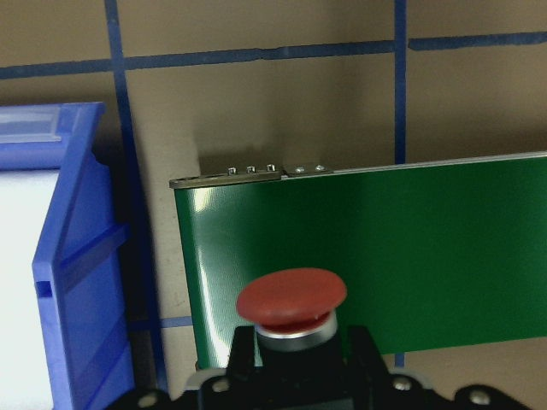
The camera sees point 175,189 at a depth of 289 mm.
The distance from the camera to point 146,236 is 364 mm.
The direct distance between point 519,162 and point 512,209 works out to 36 mm.
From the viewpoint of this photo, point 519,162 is 295 mm away.
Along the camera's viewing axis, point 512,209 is 303 mm out.
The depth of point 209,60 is 336 mm.
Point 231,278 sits 305 mm from the camera.
